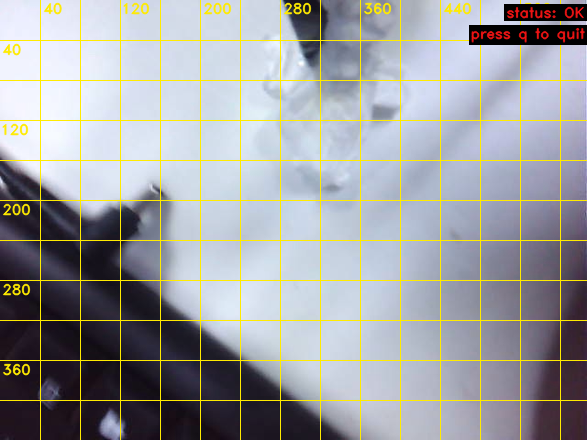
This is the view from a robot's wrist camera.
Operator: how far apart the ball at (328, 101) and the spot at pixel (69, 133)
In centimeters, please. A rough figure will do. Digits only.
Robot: 8
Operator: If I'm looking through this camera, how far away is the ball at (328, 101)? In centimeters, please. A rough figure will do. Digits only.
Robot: 11
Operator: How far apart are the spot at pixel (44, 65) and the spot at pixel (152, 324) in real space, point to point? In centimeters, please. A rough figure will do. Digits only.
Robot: 9
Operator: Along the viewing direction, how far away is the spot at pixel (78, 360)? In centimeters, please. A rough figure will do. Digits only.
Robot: 11
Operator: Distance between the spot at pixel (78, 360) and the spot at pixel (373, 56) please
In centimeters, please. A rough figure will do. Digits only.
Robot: 11
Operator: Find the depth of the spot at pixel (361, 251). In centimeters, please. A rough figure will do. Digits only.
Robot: 12
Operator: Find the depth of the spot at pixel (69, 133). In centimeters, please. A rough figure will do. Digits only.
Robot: 13
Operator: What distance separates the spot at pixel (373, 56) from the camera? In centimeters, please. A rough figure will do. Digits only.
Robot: 11
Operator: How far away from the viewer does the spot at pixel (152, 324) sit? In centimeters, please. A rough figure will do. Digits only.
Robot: 11
